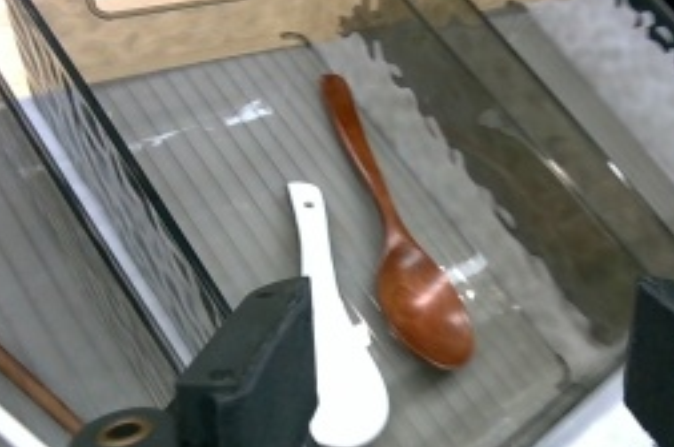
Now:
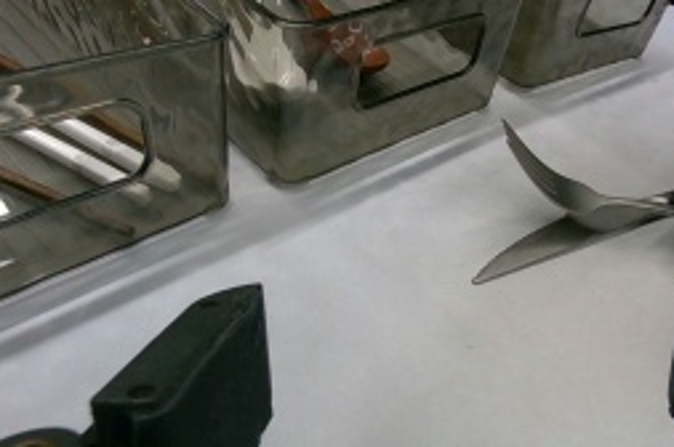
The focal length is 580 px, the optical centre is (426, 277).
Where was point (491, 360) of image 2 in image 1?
out of view
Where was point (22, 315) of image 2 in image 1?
out of view
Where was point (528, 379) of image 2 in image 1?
out of view
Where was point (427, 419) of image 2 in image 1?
out of view
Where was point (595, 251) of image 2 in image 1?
out of view
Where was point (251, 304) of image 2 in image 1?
on the gripper
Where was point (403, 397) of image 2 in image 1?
out of view
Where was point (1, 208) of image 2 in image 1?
out of view
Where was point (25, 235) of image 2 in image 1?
out of view
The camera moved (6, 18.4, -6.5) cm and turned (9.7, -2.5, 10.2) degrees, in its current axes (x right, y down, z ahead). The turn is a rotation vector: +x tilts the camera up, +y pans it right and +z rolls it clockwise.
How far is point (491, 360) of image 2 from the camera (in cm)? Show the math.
Match in image 1: out of view, so can't triangulate
Depth by eye ≈ 21.6 cm
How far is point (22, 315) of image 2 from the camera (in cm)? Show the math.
Match in image 1: out of view, so can't triangulate
Depth by eye ≈ 18.9 cm
